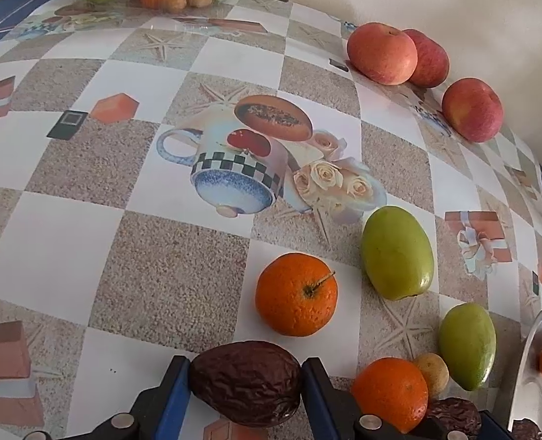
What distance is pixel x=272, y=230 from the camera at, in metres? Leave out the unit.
0.161
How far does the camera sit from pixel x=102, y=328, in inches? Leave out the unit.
4.4
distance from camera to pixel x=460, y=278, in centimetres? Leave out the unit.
19.3
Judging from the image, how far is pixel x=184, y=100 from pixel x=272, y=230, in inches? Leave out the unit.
4.2
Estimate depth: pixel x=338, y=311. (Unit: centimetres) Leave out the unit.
15.1
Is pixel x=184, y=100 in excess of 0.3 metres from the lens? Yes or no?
no
